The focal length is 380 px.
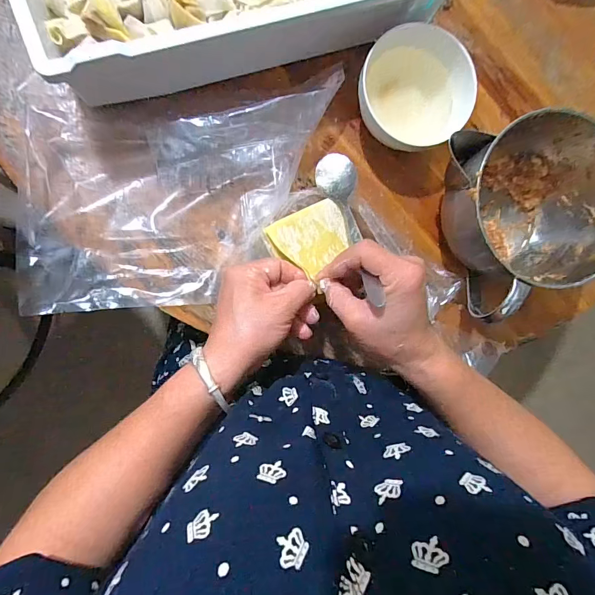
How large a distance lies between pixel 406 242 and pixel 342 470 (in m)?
0.286

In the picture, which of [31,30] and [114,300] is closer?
[31,30]

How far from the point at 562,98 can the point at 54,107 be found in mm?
554

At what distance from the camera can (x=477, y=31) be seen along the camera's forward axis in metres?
0.436

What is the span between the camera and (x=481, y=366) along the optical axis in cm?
42.0

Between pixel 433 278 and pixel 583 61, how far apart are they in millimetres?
325

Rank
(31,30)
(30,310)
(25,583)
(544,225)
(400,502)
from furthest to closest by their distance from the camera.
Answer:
(544,225)
(30,310)
(31,30)
(25,583)
(400,502)

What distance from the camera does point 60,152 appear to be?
1.156 ft

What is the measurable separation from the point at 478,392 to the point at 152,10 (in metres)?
0.421

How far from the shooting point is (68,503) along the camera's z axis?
10.12 inches

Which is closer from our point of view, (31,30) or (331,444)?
(331,444)

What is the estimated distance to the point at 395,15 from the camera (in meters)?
0.361

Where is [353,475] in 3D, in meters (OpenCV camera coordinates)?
(0.031, 0.098, 0.207)

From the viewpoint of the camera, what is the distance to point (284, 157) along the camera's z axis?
38.1cm

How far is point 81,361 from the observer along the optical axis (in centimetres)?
92.5

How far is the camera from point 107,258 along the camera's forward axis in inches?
14.68

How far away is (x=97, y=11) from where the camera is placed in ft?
0.999

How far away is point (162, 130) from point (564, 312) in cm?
50.4

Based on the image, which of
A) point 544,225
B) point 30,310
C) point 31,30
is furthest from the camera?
point 544,225

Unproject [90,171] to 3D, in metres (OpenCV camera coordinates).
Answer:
(-0.201, -0.122, 0.366)

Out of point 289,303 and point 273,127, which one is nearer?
point 289,303

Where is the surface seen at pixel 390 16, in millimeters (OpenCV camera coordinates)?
(89, -269, 362)

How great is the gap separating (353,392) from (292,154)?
0.238 metres
